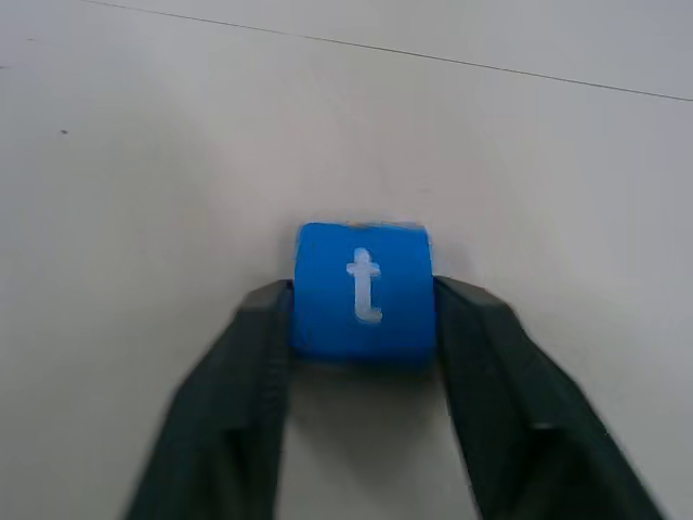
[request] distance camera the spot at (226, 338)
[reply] 7.0 centimeters
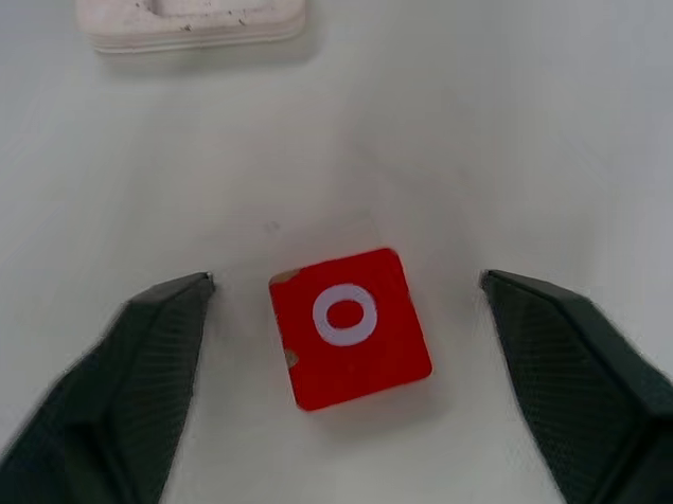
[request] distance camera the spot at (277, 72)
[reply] 13.1 centimeters
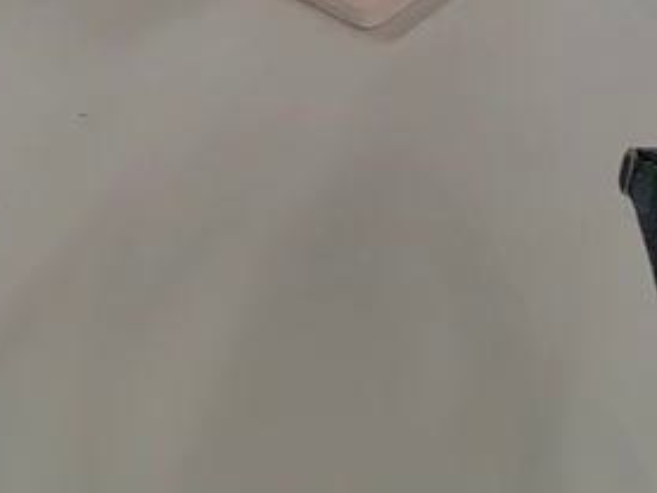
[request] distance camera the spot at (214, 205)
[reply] 25.0 centimeters
